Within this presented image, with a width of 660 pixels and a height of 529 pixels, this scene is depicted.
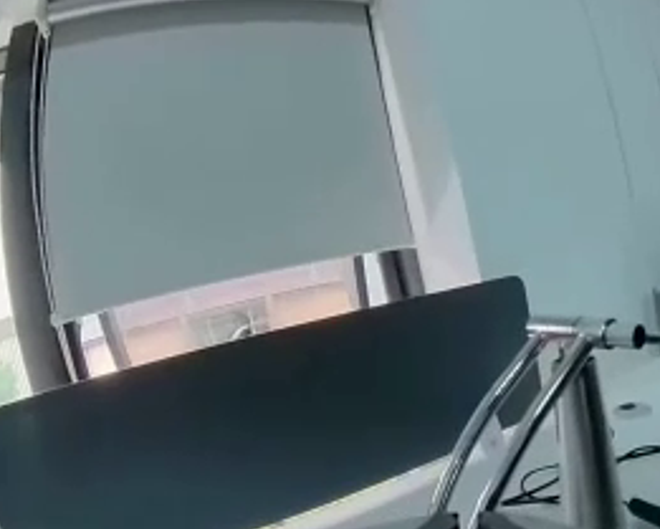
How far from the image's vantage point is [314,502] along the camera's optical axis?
0.47 meters

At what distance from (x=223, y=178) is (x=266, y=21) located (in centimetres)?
37.0

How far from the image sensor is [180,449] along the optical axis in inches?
17.94

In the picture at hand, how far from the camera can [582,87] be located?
762 mm

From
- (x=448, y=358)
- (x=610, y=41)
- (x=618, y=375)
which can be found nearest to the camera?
(x=448, y=358)

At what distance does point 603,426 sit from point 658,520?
0.27 meters

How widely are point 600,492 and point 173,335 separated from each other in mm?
1063

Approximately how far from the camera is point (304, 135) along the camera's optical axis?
80.8cm

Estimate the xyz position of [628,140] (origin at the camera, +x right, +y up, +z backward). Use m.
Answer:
(0.723, 0.361, -0.771)

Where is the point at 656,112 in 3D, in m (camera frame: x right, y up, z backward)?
(0.888, 0.503, -0.824)

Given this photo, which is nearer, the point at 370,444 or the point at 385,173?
the point at 370,444

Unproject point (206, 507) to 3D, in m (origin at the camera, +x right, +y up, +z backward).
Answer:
(-0.177, -0.293, -0.449)

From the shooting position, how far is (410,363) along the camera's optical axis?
19.96 inches

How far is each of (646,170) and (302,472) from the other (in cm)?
105.2

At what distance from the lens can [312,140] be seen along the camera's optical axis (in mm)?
809

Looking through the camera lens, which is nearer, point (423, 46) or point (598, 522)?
point (598, 522)

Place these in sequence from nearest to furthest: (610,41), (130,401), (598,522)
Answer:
(598,522) < (130,401) < (610,41)

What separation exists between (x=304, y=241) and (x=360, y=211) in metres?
0.13

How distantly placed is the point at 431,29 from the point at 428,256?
0.46 m

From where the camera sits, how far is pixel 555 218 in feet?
2.23

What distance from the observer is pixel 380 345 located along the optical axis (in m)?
0.51

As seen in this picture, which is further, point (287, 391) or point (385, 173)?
point (385, 173)

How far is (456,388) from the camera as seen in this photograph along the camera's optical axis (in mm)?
510
